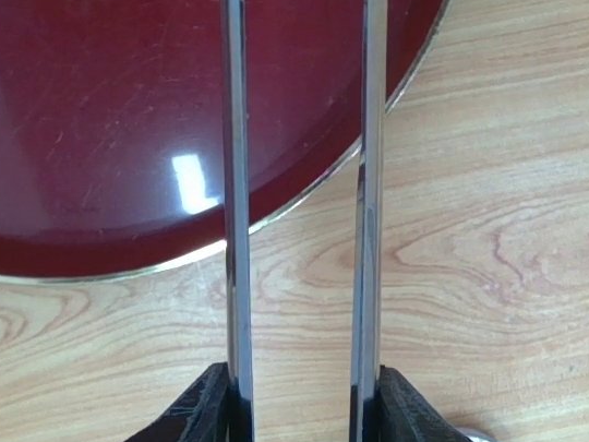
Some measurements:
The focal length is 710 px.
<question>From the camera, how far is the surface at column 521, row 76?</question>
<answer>0.271 m</answer>
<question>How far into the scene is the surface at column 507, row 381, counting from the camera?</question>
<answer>0.292 m</answer>
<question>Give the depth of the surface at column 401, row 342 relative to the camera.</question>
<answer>0.290 m</answer>
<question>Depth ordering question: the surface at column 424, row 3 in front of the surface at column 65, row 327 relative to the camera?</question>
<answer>Yep</answer>
